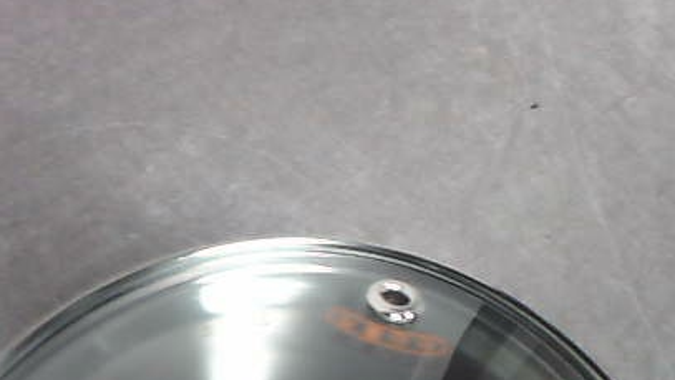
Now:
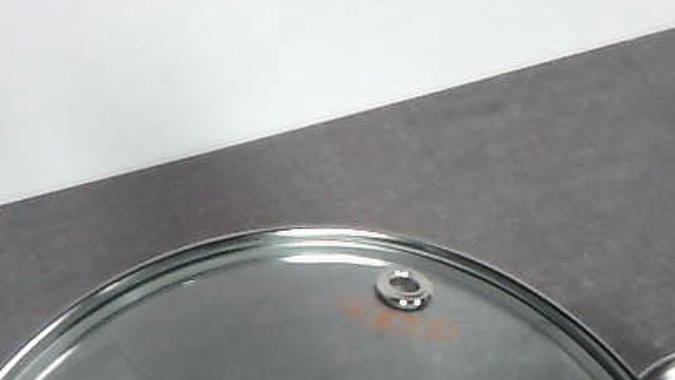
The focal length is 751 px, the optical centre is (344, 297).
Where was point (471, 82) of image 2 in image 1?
out of view
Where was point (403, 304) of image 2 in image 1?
moved
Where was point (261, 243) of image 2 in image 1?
moved
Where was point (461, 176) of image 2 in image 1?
out of view
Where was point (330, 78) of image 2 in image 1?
out of view
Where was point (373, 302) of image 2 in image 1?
moved
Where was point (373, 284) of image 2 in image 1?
moved
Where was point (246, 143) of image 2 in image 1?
out of view
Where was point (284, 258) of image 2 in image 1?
moved
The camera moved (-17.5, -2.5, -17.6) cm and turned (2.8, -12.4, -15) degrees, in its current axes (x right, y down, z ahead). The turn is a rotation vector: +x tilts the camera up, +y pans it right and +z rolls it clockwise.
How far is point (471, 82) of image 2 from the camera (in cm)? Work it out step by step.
Same point in image 1: out of view, so can't triangulate
Depth ≈ 65.0 cm
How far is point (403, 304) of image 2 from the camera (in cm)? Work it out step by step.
Same point in image 1: it moved, so can't triangulate
Depth ≈ 17.5 cm
